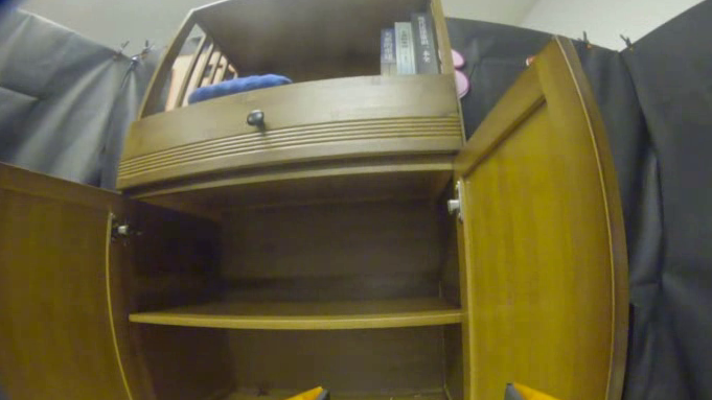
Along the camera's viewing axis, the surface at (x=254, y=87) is 51 centimetres out.
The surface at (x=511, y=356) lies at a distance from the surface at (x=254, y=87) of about 55 centimetres.
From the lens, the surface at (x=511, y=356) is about 24 centimetres away.
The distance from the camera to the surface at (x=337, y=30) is 81 centimetres.
